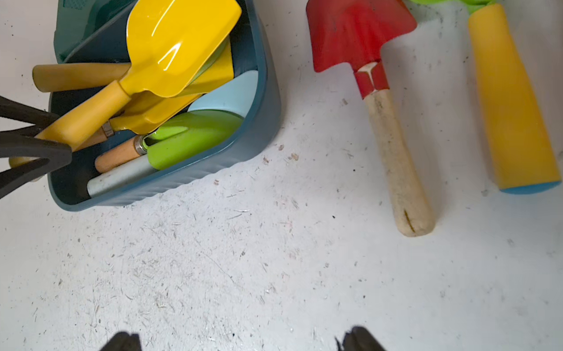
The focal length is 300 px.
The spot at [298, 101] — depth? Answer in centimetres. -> approximately 25.8 cm
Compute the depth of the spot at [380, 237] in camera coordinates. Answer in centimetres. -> approximately 21.9 cm
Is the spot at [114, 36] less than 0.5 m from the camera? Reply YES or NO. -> YES
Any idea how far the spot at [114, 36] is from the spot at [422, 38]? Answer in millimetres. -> approximately 269 mm
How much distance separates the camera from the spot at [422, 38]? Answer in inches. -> approximately 9.2 in
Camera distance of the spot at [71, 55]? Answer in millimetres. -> approximately 287 mm
